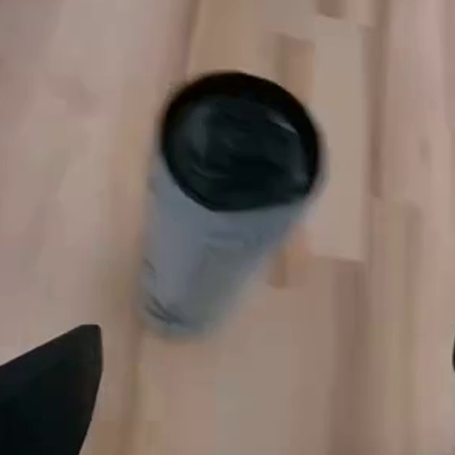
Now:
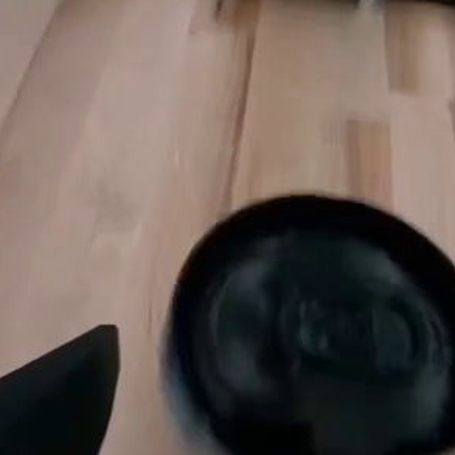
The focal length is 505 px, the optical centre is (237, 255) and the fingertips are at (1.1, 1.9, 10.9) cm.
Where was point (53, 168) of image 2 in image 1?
[30, 60]
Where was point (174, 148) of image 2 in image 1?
[134, 51]
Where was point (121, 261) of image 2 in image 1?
[91, 142]
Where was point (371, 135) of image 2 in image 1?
[298, 51]
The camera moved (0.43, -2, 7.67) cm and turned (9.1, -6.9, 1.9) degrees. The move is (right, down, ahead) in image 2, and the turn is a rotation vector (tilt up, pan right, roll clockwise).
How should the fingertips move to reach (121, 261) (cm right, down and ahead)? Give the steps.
Match in image 1: (91, 142)
Lens distortion: small
Corrected for the turn = (91, 142) rotated by (-9.1, 6.9, -1.9) degrees = (155, 230)
Parallax in x = 155 - 121 = 34 px
Pixels from centre = 155 - 237 = -82 px
Depth = (focal length * move right - pixels from centre * move ahead) / parallax = (505 * 0.43 - (-82) * 7.67) / 34 = (217.15 - (-628.94)) / 34 = 846.09 / 34 = 24.9 cm
Right of the camera = (x - centre x) * depth / focal length = (121 - 237) * 24.9 / 505 = -5.7 cm
Down from the camera = (y - centre y) * depth / focal length = (261 - 255) * 24.9 / 505 = 0.3 cm
From the fingertips = (right, down, depth) - fingertips = (-5.7, 0.3, 24.9) - (1.1, 1.9, 10.9) = (-6.8, -1.6, 14.0) cm
Between the fingers? no
